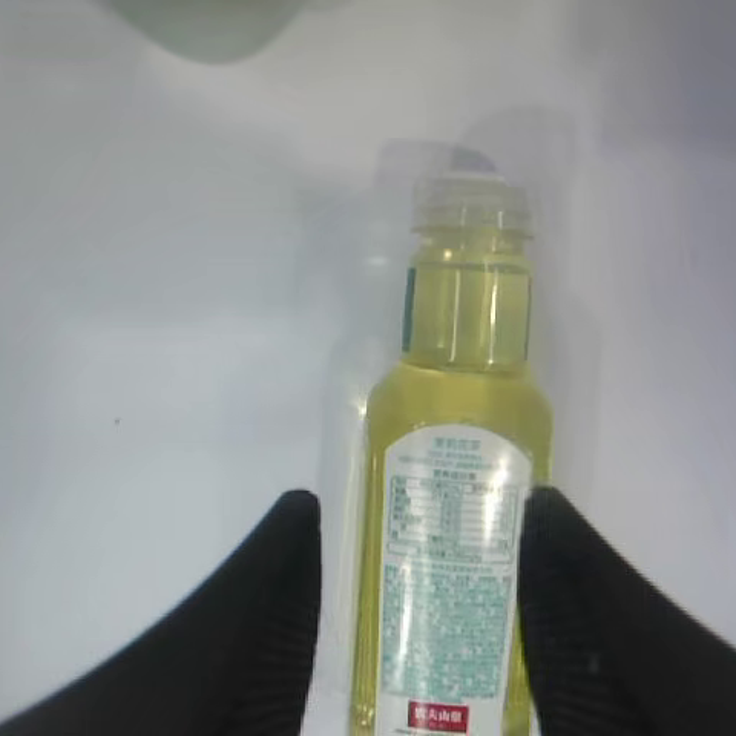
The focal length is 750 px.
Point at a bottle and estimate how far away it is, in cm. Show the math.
Pixel: (457, 414)
Edges: (367, 451), (550, 461)
Span in the image = √((550 - 367)² + (461 - 451)²) = 183 px
Physical span ≈ 5.6 cm
Depth = focal length · physical span / span in the image = 750 · 5.6 / 183 = 23.0 cm
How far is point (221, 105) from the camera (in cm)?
27.5
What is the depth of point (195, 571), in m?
0.29
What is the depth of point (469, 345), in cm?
23.1
